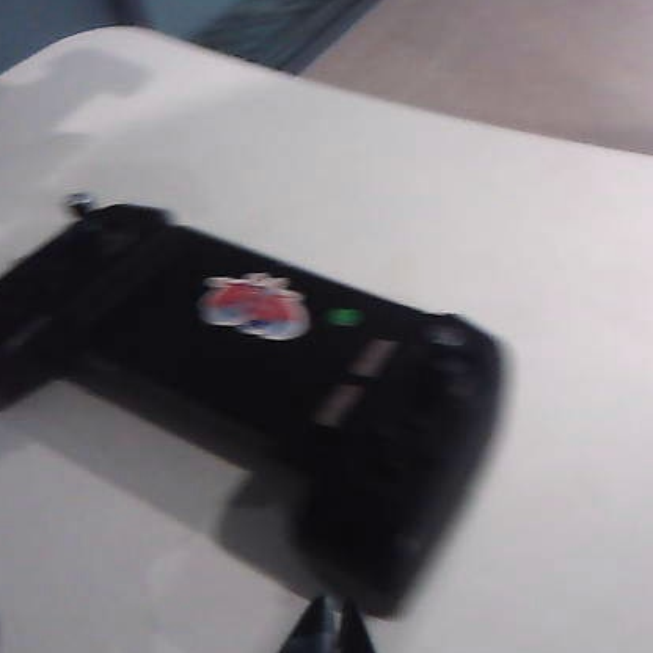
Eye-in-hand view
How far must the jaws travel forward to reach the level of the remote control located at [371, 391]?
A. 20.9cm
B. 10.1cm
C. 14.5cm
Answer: C
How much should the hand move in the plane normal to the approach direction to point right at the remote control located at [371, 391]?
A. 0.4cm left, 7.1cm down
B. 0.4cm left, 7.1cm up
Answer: A
